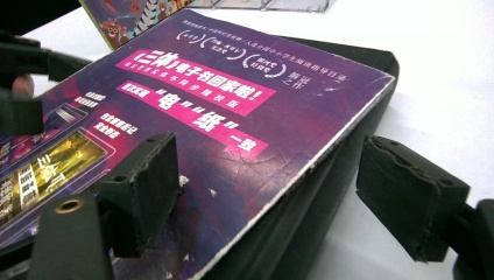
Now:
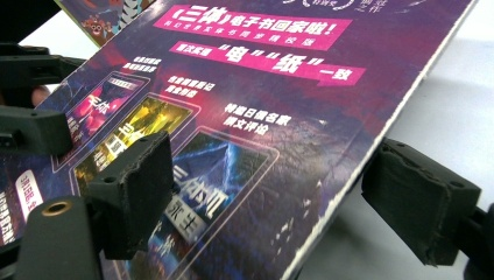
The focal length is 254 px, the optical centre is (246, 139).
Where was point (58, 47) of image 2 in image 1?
[68, 43]
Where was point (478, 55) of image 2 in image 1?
[469, 101]
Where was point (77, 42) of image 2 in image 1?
[88, 41]
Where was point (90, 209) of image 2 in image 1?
on the gripper
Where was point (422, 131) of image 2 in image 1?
hidden
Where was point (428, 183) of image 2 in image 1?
on the gripper
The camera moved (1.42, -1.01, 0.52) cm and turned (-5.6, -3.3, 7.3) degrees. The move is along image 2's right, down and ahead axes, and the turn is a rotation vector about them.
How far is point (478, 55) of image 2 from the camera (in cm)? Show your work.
Match in image 1: (469, 101)
Lens distortion: small
Without the rotation = (469, 101) rotated by (5.6, 3.3, -7.3) degrees = (494, 41)
Parallax in x = 494 - 478 = 16 px
Pixels from centre = 494 - 246 = 248 px
Depth = (focal length · move right - pixels from centre · move ahead) / parallax = (254 · 1.42 - 248 · 0.52) / 16 = (360.68 - 128.96) / 16 = 231.72 / 16 = 14.5 cm
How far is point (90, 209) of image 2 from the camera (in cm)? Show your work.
Match in image 1: it moves with the camera, so can't triangulate
Depth ≈ 6.6 cm
